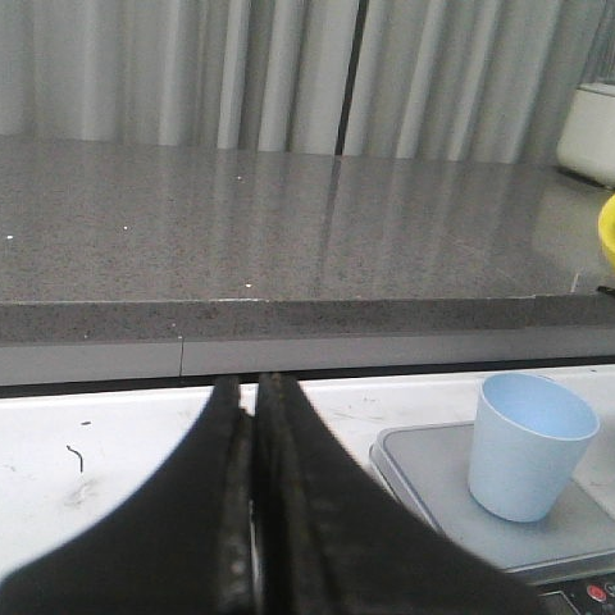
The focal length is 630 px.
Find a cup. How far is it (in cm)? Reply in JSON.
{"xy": [533, 449], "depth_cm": 40.4}
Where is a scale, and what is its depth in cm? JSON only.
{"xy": [570, 554], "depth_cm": 41.8}
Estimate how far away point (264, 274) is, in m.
0.65
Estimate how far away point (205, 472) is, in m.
0.08
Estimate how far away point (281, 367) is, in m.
0.64
